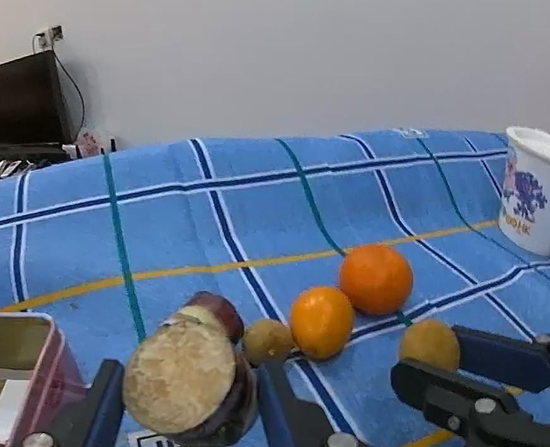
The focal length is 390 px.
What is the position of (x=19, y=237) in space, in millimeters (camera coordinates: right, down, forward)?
(-186, 6, 240)

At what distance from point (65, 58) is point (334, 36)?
45.22 inches

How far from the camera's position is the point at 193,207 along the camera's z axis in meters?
0.290

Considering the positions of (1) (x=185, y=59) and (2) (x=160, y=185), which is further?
(1) (x=185, y=59)

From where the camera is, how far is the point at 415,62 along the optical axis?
1.097 m

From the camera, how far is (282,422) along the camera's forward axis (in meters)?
0.084

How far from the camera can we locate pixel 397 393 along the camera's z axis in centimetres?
13.4

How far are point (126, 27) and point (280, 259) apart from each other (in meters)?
1.421

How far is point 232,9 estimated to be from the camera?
1.184 m

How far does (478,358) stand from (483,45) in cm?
120.7

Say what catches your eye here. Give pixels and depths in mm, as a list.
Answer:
- open pink tin [50,345]: 136 mm

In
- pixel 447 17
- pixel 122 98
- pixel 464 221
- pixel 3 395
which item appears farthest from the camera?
pixel 122 98

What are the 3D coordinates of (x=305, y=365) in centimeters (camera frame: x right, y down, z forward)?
(1.8, 7.3, 19.3)

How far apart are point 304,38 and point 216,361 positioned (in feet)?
4.124

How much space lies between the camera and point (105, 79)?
1.429 metres

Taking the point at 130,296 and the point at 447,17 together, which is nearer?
the point at 130,296

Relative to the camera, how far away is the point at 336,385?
181 mm

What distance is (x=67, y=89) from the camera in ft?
4.861
